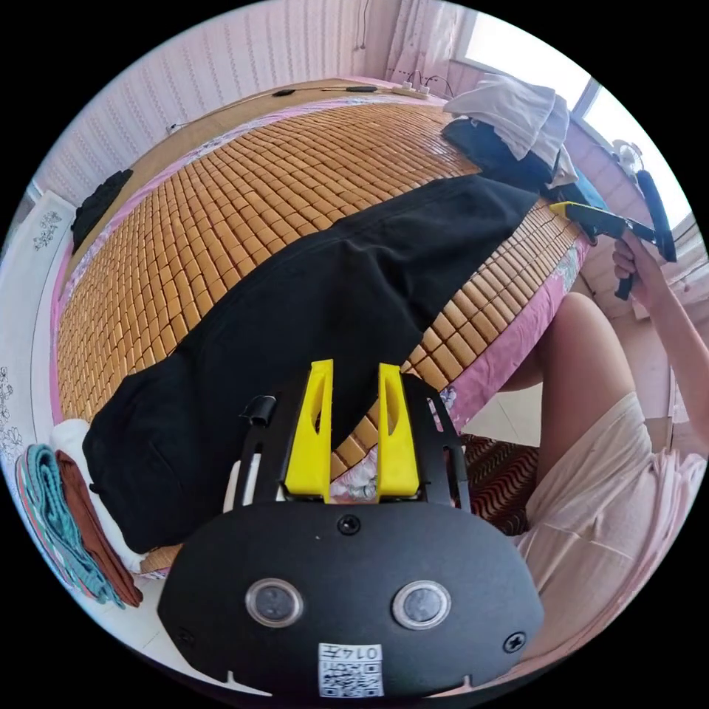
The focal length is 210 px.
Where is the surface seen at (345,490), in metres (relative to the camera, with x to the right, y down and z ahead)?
(-0.014, 0.142, 0.210)

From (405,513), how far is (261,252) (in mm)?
321

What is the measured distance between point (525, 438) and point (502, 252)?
3.134 feet

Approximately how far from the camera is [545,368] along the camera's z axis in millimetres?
347

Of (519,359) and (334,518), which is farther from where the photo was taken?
(519,359)

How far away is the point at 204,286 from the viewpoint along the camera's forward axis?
0.240 m

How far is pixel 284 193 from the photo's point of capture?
284 mm

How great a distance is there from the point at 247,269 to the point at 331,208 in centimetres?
16.3

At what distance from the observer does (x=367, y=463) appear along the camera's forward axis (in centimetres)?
21.4

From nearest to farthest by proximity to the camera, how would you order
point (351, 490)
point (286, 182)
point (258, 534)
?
point (258, 534)
point (351, 490)
point (286, 182)

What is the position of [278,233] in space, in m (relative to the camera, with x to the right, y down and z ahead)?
(-0.117, -0.191, 0.262)

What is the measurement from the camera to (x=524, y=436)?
797 millimetres

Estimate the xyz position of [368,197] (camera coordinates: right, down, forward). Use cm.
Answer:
(1.9, -27.8, 28.6)

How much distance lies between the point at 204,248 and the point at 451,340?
39.6 cm

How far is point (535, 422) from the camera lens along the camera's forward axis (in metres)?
0.812

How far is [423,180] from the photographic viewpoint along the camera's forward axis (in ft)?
0.993

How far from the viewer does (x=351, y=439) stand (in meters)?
0.214

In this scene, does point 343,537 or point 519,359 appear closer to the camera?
point 343,537

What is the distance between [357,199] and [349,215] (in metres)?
0.061

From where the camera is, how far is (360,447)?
0.214m

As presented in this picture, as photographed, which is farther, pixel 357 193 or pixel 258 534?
pixel 357 193

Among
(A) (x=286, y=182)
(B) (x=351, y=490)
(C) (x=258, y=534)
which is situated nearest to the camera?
(C) (x=258, y=534)

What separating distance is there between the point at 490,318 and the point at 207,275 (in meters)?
0.409
